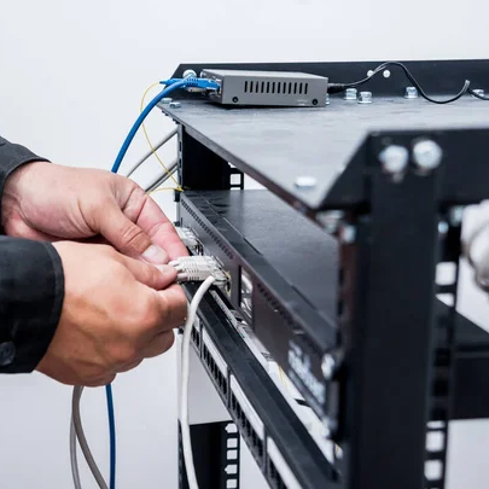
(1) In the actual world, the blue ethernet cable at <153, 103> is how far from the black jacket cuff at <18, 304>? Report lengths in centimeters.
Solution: Approx. 36.5 cm
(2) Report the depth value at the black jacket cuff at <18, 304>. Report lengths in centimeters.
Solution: Approx. 88.5 cm
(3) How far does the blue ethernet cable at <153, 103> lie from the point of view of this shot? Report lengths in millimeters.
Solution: Approx. 1172 mm
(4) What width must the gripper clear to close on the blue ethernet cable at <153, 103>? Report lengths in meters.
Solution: Approx. 0.007 m
